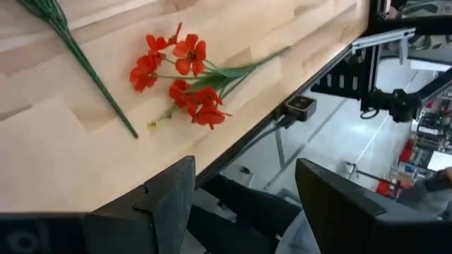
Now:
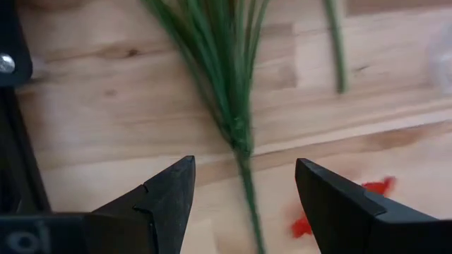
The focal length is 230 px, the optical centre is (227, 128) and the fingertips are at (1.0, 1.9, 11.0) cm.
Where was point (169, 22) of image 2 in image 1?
out of view
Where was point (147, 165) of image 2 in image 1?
out of view
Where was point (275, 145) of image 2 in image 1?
[90, 17]
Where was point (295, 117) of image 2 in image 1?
out of view
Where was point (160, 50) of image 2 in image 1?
out of view
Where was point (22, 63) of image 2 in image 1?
out of view
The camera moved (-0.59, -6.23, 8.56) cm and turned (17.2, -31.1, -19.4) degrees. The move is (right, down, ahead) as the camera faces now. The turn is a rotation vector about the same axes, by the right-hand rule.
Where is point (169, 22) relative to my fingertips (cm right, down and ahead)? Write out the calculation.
Same point in image 1: out of view, so can't triangulate
Estimated depth ≈ 14.9 cm
Right of the camera = (x − centre x) × depth / focal length = (169 − 227) × 14.9 / 230 = -3.8 cm
Down from the camera = (y − centre y) × depth / focal length = (22 − 128) × 14.9 / 230 = -6.9 cm
From the fingertips = (right, down, depth) − fingertips = (-3.8, -6.9, 14.9) − (1.0, 1.9, 11.0) = (-4.8, -8.8, 3.9) cm
Would closing now pinch that exact spot? no
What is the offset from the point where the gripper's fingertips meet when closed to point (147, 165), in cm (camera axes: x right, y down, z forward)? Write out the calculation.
Same point in image 1: out of view, so can't triangulate
Estimated depth ≈ 17.0 cm
Right of the camera = (x − centre x) × depth / focal length = (147 − 227) × 17.0 / 230 = -5.9 cm
Down from the camera = (y − centre y) × depth / focal length = (165 − 128) × 17.0 / 230 = 2.7 cm
From the fingertips = (right, down, depth) − fingertips = (-5.9, 2.7, 17.0) − (1.0, 1.9, 11.0) = (-6.9, 0.8, 6.0) cm
Would closing now pinch that exact spot? no
